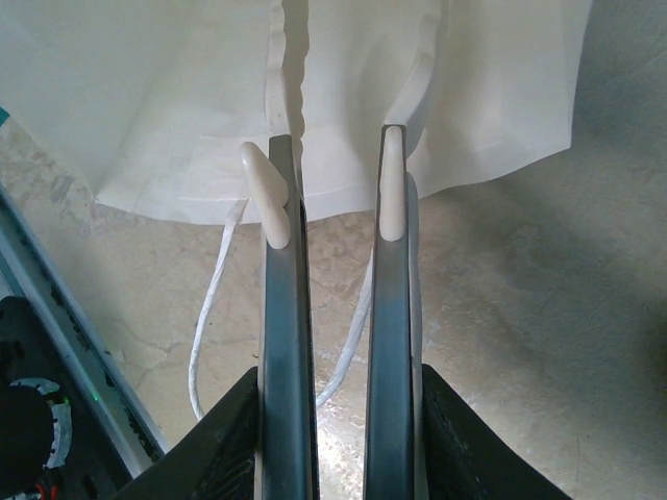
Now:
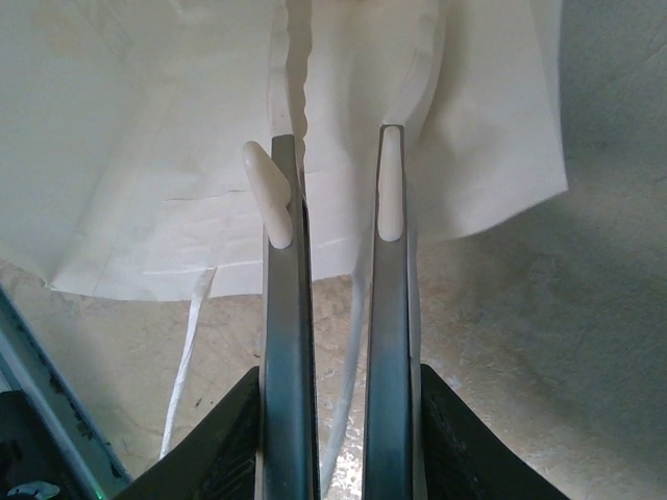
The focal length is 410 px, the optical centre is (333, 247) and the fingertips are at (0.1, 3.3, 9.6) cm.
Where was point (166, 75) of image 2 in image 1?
[205, 18]
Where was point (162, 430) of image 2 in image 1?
[161, 344]
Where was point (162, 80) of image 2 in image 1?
[201, 22]
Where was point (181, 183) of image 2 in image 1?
[217, 121]
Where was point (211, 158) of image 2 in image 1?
[246, 100]
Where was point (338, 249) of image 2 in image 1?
[345, 197]
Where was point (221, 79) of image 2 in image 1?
[254, 25]
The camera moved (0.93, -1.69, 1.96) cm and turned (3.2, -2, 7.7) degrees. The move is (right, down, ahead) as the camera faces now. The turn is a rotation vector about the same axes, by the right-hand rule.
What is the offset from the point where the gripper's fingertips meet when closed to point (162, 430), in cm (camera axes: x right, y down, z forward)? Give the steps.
Same point in image 1: (161, 344)
Lens distortion: small
With the camera's turn undone = (161, 344) rotated by (-3.2, 2, -7.7) degrees = (191, 388)
Shift in y = 388 - 430 = -42 px
Pixels from centre = 388 - 247 = 141 px
Depth = (focal length · move down - pixels from centre · move ahead) / shift = (410 · (-1.69) - 141 · 1.96) / (-42) = (-692.9 - 276.36) / (-42) = -969.26 / (-42) = 23.1 cm
Right of the camera ≈ -9.8 cm
Down from the camera ≈ 10.4 cm
From the fingertips = (right, down, depth) - fingertips = (-9.8, 10.4, 23.1) - (0.1, 3.3, 9.6) = (-9.9, 7.1, 13.5) cm
Between the fingers? no
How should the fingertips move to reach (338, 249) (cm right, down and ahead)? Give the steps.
Same point in image 1: (345, 197)
Lens distortion: small
With the camera's turn undone = (345, 197) rotated by (-3.2, 2, -7.7) degrees = (354, 218)
Shift in y = 218 - 249 = -31 px
Pixels from centre = 218 - 247 = -29 px
Depth = (focal length · move down - pixels from centre · move ahead) / shift = (410 · (-1.69) - (-29) · 1.96) / (-31) = (-692.9 - (-56.84)) / (-31) = -636.06 / (-31) = 20.5 cm
Right of the camera = (x - centre x) · depth / focal length = (338 - 333) · 20.5 / 410 = 0.2 cm
Down from the camera = (y - centre y) · depth / focal length = (249 - 247) · 20.5 / 410 = 0.1 cm
From the fingertips = (right, down, depth) - fingertips = (0.2, 0.1, 20.5) - (0.1, 3.3, 9.6) = (0.1, -3.2, 10.9) cm
Between the fingers? no
